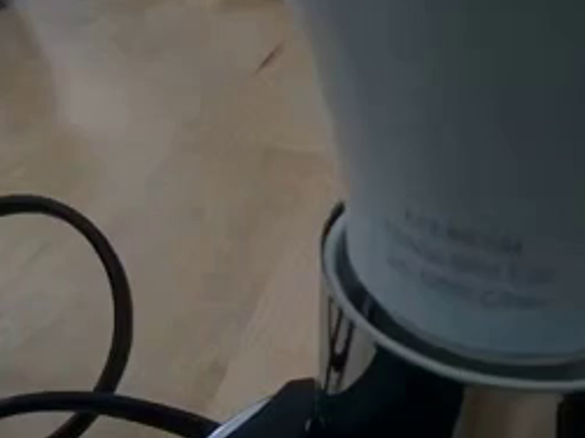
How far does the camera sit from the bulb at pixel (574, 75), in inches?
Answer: 2.1 inches
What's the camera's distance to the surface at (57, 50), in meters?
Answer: 0.332 meters
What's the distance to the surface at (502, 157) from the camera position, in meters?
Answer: 0.060 meters
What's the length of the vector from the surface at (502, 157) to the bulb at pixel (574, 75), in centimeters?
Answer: 1.0 centimeters
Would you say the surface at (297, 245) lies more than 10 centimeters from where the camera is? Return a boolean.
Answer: true
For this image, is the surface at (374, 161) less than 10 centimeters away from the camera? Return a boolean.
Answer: true
